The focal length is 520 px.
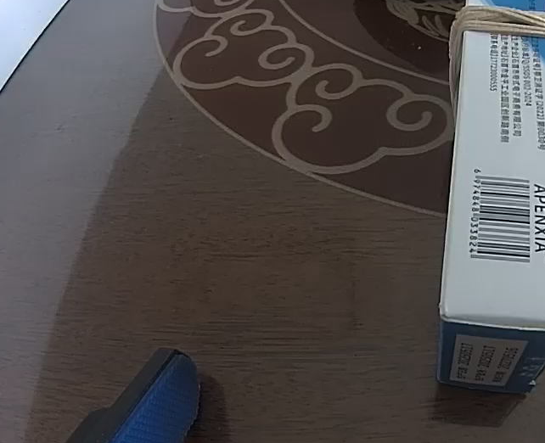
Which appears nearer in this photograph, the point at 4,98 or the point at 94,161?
the point at 94,161

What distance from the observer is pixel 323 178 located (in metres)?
0.149

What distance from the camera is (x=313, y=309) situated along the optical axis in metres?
0.128

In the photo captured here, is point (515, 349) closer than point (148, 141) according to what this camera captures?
Yes

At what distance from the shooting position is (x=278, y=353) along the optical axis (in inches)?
4.88

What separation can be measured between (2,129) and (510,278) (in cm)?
20.8

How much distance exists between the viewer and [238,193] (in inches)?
6.06

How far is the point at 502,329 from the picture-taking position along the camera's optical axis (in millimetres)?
74

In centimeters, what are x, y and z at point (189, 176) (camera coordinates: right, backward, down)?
(-2.6, -16.2, -1.3)

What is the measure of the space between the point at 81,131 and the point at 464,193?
150 mm

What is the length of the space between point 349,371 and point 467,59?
0.076 meters

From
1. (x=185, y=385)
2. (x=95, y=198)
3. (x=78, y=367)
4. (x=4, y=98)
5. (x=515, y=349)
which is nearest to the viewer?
(x=515, y=349)

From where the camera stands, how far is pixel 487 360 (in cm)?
8.7

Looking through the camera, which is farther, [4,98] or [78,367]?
[4,98]

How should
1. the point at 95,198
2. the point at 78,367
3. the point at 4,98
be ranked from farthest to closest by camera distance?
the point at 4,98 → the point at 95,198 → the point at 78,367

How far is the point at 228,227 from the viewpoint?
0.148 meters

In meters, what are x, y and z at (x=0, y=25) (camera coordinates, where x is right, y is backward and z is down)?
(-0.134, -0.211, -0.087)

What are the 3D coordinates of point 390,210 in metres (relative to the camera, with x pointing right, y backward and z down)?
(0.032, -0.138, -0.003)

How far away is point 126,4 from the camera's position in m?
0.236

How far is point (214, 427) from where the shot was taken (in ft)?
0.386

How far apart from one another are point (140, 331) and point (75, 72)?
0.426 ft

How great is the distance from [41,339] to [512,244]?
0.130 meters

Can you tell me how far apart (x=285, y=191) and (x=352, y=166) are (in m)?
0.021
